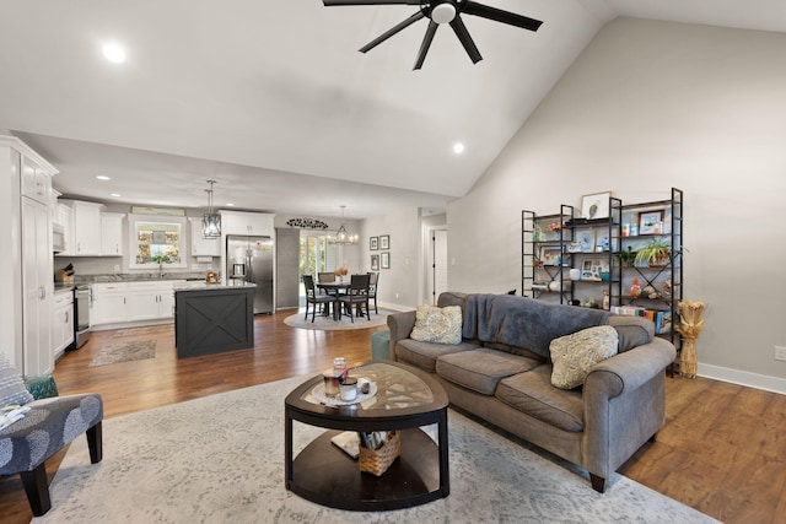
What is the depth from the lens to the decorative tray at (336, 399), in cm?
185.4
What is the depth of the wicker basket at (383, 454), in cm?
182.7
